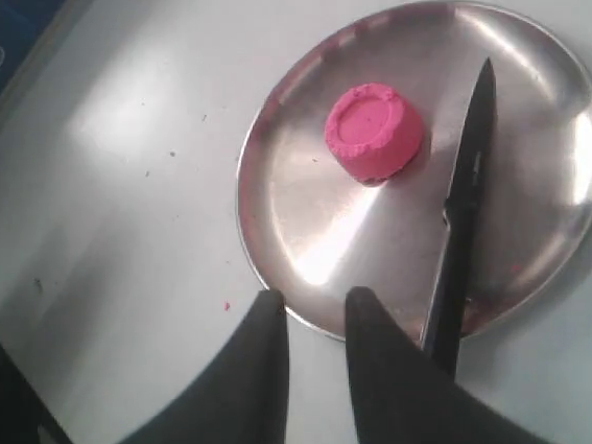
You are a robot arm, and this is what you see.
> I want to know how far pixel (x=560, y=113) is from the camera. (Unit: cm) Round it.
34 cm
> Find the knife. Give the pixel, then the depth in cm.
(x=463, y=212), 32 cm
